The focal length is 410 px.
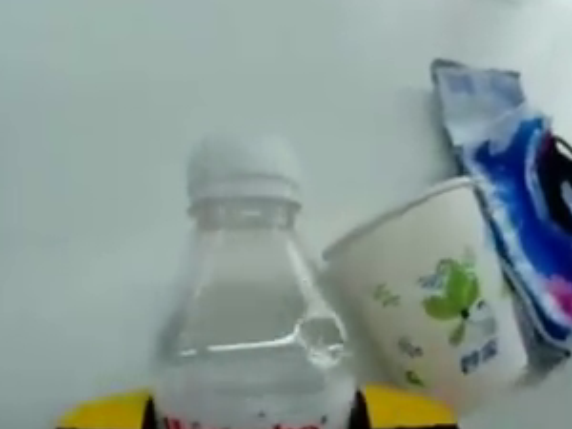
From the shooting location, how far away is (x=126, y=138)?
0.205m

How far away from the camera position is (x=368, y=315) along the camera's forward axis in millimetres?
151

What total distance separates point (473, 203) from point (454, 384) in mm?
71

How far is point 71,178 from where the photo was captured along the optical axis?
186 mm

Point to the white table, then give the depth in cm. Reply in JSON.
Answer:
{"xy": [151, 8], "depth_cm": 26.3}

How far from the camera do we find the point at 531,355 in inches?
7.67

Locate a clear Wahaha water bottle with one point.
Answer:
[248, 389]

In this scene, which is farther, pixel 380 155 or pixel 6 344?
pixel 380 155

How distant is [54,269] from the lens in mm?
163

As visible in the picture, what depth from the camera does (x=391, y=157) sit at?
23.7 centimetres

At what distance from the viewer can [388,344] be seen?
14.7 cm

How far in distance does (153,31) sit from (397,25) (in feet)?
0.667

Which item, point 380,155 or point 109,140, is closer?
point 109,140

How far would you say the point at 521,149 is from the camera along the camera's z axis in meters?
0.217

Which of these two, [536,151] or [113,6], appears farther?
[113,6]

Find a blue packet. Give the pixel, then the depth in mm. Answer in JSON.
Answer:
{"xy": [531, 208], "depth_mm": 213}

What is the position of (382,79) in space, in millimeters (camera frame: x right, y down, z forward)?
(70, -96, 272)

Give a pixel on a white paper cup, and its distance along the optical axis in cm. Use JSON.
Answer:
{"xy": [426, 304], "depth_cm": 13.9}

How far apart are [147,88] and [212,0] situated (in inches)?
4.30

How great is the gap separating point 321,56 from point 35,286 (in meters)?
0.230

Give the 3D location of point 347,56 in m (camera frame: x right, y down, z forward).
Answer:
(0.046, -0.114, 0.276)
